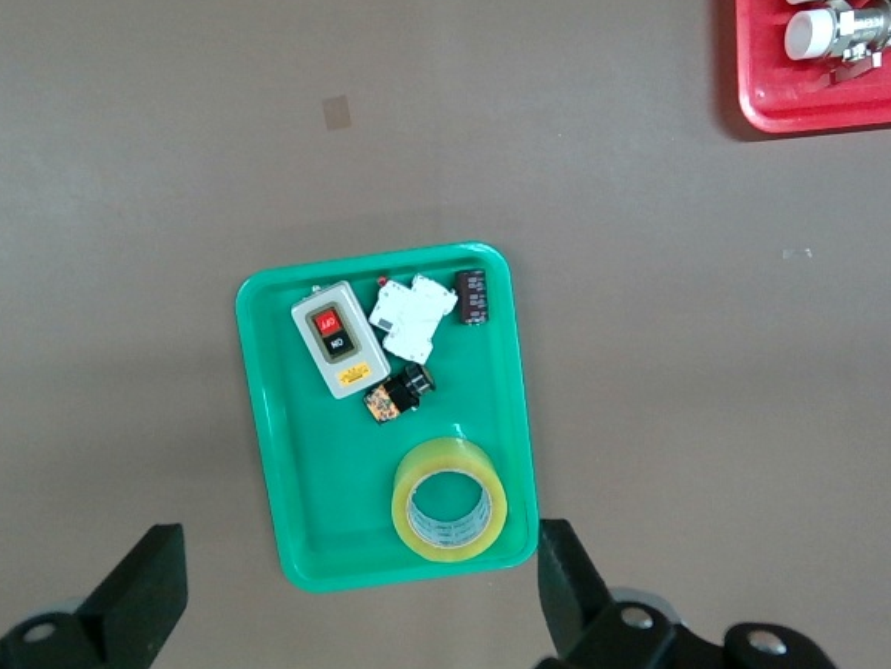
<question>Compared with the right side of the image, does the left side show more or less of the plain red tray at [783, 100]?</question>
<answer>less</answer>
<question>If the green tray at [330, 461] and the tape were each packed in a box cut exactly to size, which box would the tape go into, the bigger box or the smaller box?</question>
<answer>the smaller box</answer>
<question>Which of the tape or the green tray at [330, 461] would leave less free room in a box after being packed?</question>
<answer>the green tray</answer>
